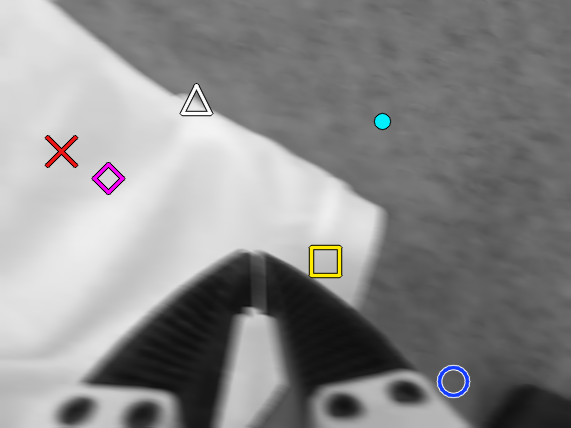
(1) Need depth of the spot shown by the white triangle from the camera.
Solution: 0.183 metres
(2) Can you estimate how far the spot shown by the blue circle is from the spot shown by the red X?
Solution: 0.220 metres
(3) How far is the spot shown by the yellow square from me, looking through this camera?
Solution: 0.194 metres
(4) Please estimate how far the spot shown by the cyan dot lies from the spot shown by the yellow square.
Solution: 0.073 metres
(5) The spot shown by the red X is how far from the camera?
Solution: 0.175 metres
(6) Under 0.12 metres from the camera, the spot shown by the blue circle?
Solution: no
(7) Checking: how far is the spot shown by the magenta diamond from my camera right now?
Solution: 0.179 metres
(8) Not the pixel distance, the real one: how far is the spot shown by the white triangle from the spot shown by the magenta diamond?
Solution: 0.052 metres
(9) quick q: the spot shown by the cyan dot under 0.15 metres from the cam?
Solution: no
